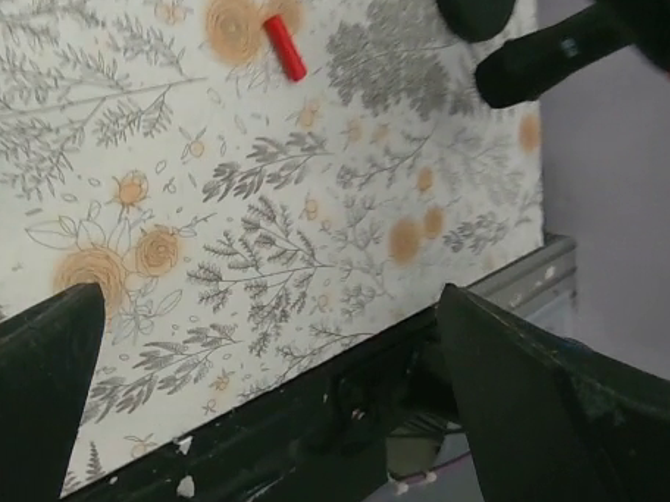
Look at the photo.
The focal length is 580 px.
Which is farther out, point <428, 466> or point <210, 432>?
[A] point <210, 432>
[B] point <428, 466>
B
I'd like the distance from the camera to point <363, 455>.
[A] 47 cm
[B] 25 cm
[C] 13 cm
A
Looking at this photo, is point <666, 344> farther from the camera than point <185, 397>?
[A] Yes
[B] No
A
Give me the depth of point <8, 175>.
[A] 15 cm
[B] 26 cm
[C] 45 cm
B
